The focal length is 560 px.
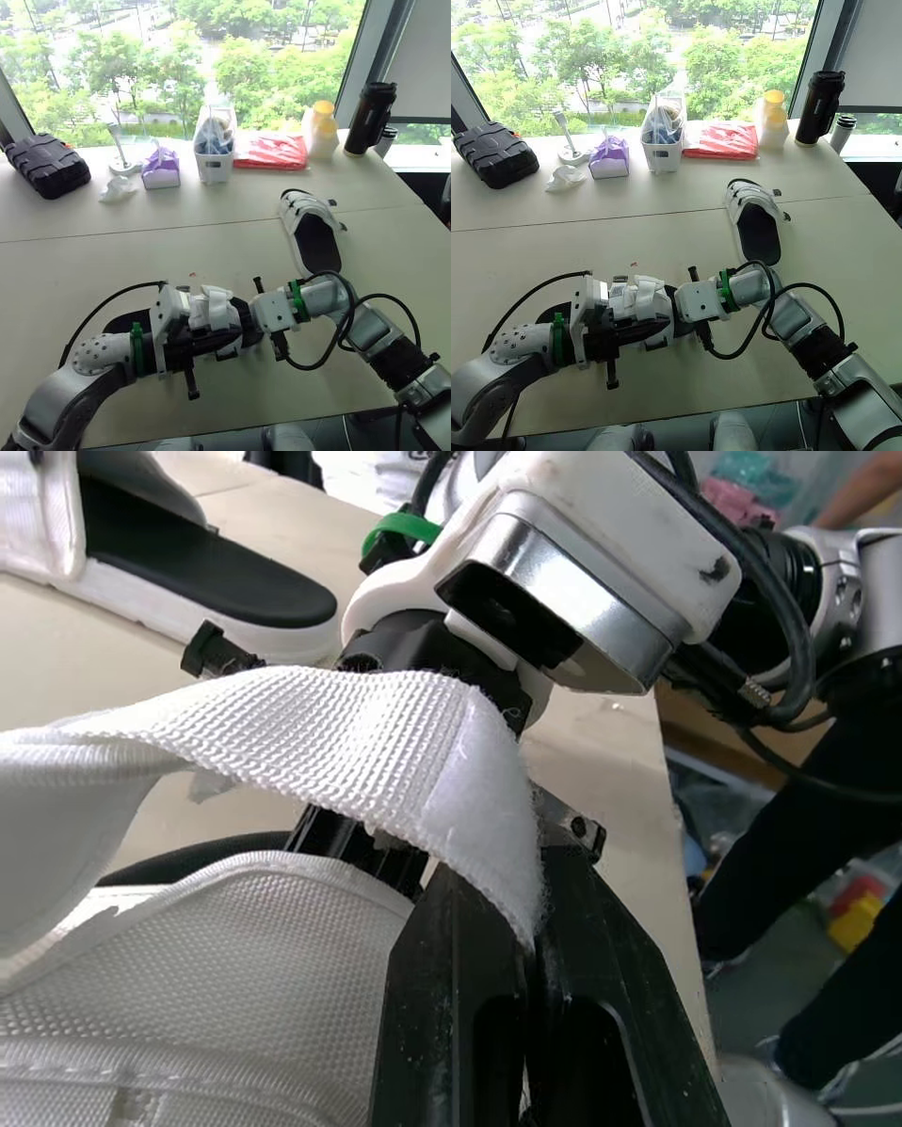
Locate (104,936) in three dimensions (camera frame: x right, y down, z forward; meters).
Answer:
(-0.054, 0.023, 0.085)

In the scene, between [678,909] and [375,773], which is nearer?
[375,773]

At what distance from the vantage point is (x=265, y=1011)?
8.2cm

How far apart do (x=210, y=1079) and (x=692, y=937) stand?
193 mm

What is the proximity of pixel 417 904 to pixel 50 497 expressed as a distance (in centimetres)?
25.9

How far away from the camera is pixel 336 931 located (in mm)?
94

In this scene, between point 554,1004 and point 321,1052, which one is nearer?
point 554,1004

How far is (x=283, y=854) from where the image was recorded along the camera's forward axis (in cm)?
10.4

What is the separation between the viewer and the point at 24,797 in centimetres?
7.2

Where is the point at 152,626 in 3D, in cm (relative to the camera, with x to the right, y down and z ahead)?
(-13.2, -7.2, 24.1)

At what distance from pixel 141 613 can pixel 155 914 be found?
198 millimetres

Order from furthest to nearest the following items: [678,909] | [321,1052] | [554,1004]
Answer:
[678,909]
[321,1052]
[554,1004]

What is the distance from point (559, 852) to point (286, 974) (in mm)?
46

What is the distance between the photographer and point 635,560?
0.091 metres

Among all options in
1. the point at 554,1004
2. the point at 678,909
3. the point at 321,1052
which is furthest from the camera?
the point at 678,909

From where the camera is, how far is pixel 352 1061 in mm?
82

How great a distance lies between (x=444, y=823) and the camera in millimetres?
61

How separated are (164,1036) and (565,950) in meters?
0.057

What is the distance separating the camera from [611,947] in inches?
2.51

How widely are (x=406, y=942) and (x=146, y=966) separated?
1.73 inches

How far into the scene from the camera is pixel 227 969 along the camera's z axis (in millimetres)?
85

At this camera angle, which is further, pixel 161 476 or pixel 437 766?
pixel 161 476

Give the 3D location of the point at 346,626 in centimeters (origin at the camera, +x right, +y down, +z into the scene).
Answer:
(-3.0, -4.6, 15.4)
